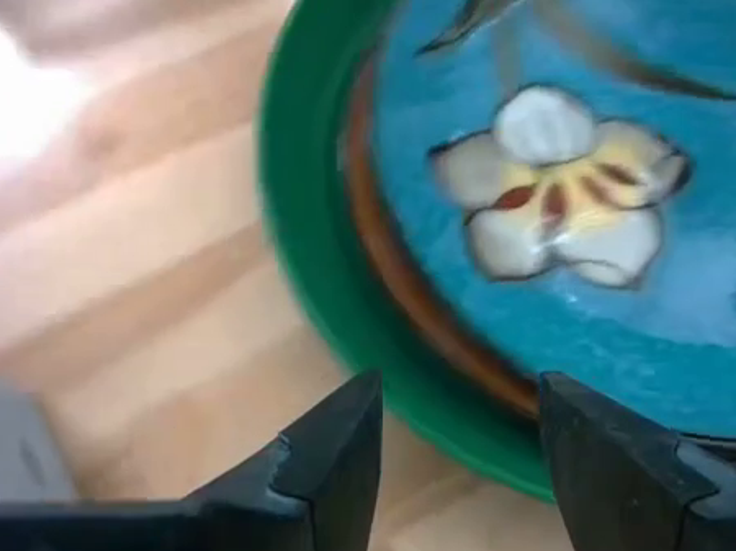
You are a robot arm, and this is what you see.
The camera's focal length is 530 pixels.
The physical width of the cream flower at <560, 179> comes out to 7.7 cm.
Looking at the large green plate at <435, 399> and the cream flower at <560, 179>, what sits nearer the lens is the large green plate.
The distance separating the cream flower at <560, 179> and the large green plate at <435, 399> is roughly 8.6 cm.
